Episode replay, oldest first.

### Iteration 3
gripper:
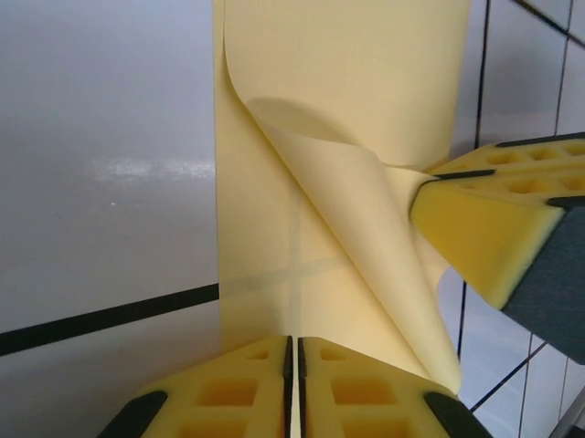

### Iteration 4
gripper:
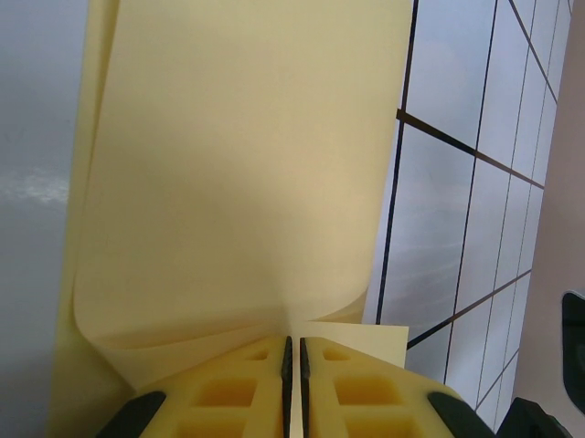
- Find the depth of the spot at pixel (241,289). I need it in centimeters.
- 8.7 cm.
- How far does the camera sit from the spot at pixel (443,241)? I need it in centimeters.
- 18.9 cm.
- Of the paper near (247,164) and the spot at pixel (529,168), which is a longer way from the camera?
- The spot at pixel (529,168).
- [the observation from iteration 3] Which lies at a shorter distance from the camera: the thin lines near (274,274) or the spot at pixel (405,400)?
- The spot at pixel (405,400).
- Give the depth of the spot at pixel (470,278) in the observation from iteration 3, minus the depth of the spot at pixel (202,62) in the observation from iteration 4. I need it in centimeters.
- 3.8 cm.
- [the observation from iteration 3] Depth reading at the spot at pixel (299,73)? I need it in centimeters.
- 9.1 cm.
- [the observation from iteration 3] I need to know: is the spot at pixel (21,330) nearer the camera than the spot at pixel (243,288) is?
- Yes.
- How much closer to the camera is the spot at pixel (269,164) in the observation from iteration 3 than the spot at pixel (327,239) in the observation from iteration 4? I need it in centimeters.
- 2.2 cm.
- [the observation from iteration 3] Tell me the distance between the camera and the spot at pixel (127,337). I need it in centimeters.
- 7.3 cm.
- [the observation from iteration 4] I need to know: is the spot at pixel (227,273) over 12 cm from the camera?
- No.
